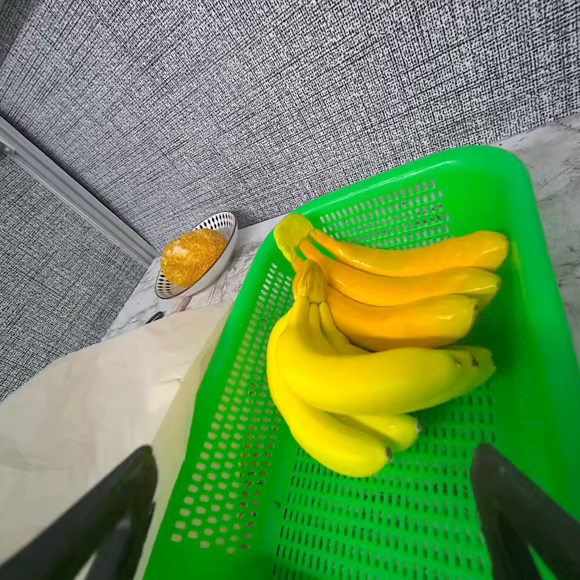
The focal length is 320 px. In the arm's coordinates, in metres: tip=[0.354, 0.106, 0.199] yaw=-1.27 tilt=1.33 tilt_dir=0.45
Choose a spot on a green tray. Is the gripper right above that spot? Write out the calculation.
Green tray: pixel (566, 351)
Where the gripper would land: (468, 572)
Error right in the image ≈ 0.090 m
Error up in the image ≈ 0.063 m
Image right, in the arm's axes = (cos(yaw), sin(yaw)) = (cos(-1.27), sin(-1.27)) = (0.296, -0.955)
Image up, in the arm's axes = (-sin(yaw), cos(yaw)) = (0.955, 0.296)
Move = error right × image right + error up × image up = 0.090 × (0.296, -0.955) + 0.063 × (0.955, 0.296) = (0.087, -0.067) m
Target = tip + move = (0.354, 0.106) + (0.087, -0.067) = (0.441, 0.039) m
Distance to move = √(0.087² + (-0.067)²) = 0.110 m
Lined up (within 0.02 m)? 0.110 ≥ 0.02, so no
